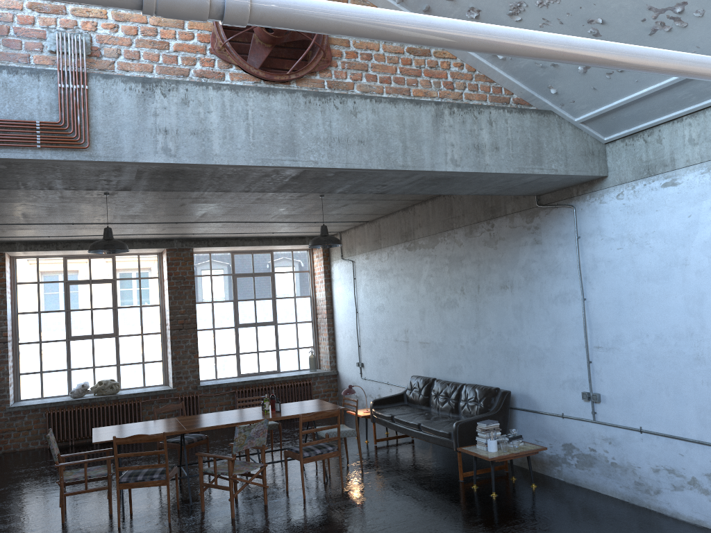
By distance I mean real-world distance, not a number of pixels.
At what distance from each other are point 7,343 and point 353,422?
6.65m

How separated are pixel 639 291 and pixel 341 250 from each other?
7908 mm

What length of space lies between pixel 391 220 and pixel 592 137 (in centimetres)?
511

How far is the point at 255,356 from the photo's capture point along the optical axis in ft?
46.2

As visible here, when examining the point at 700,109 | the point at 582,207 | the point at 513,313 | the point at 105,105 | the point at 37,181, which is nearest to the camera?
the point at 105,105

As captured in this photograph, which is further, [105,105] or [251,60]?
[251,60]

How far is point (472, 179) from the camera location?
6.20m

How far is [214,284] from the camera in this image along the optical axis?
545 inches

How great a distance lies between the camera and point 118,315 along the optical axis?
13.0 meters

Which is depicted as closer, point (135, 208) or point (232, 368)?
point (135, 208)

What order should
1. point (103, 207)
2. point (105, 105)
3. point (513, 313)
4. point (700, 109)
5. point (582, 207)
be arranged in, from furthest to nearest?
point (103, 207)
point (513, 313)
point (582, 207)
point (700, 109)
point (105, 105)

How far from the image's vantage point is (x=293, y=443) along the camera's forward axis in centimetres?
1045

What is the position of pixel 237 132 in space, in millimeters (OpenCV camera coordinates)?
(-956, -1079, 4971)

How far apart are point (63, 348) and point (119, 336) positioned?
3.53 ft

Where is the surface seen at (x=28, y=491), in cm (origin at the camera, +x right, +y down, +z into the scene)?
(-453, 311, 852)

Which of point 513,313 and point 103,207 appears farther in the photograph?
point 103,207

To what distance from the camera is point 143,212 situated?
9407 mm

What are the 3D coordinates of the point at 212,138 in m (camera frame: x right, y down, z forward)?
(-1.13, -1.02, 4.89)

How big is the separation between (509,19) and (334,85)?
1606mm

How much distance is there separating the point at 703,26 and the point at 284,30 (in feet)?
10.6

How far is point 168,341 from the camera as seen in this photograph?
13.0 m

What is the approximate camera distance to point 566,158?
20.7 ft

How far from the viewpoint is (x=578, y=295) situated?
698 cm
